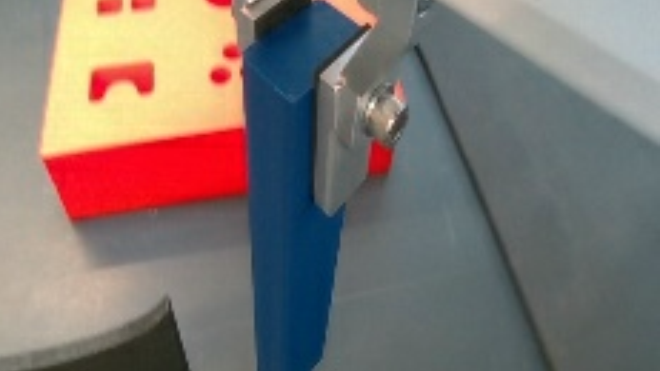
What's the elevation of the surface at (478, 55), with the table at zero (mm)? Its height is 33 millimetres.
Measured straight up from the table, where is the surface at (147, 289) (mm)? Its height is 0 millimetres.
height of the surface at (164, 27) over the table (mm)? Its height is 50 millimetres.
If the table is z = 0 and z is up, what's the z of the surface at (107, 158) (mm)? It's 42 millimetres up.
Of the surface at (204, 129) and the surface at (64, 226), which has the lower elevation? The surface at (64, 226) is lower.
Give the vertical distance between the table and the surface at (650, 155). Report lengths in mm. Its height is 72 millimetres.
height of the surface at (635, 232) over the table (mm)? It's 56 millimetres up.
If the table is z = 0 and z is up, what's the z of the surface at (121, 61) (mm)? It's 50 millimetres up.
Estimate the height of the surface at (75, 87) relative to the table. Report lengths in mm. Its height is 50 millimetres.
